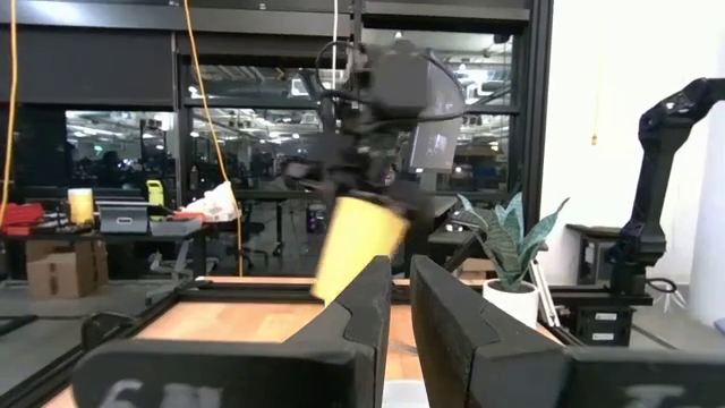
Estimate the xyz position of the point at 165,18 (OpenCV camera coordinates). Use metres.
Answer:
(-1.258, -1.189, 2.282)

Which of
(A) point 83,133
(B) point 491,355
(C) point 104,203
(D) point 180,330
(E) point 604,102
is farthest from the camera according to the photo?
(A) point 83,133

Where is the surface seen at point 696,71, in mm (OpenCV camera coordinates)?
(2247, -923, 2470)

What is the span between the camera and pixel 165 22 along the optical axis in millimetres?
2285

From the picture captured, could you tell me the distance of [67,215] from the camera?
2079mm

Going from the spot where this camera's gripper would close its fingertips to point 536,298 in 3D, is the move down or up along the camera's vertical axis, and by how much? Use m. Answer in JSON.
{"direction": "down", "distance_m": 0.152}

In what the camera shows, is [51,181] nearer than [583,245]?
Yes

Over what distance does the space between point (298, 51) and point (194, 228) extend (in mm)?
1234

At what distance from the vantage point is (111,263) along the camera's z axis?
3164mm

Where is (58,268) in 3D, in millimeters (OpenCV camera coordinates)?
(-2425, 475, 2859)

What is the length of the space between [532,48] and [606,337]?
0.67 m

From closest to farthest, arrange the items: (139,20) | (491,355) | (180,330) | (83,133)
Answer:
(491,355) → (180,330) → (139,20) → (83,133)

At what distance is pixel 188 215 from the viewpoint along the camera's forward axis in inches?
85.19

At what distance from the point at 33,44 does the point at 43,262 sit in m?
1.61

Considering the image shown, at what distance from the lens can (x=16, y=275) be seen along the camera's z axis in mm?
3116

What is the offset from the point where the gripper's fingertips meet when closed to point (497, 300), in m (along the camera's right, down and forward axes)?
(0.236, 0.154, 0.571)

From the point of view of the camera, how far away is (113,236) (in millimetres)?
1849

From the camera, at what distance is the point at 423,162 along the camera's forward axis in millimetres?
1310

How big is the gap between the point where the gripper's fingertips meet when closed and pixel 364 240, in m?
0.28

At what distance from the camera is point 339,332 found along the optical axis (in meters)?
0.06

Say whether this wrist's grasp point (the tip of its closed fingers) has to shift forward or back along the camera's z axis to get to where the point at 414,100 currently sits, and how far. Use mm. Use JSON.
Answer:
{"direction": "forward", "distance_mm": 262}

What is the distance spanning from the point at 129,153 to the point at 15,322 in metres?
1.39

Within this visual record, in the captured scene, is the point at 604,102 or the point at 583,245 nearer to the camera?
the point at 604,102

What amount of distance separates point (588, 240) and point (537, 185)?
286.7 centimetres

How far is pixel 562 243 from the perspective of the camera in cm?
330.1

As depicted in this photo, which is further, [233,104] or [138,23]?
[233,104]

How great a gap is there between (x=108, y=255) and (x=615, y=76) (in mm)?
4271
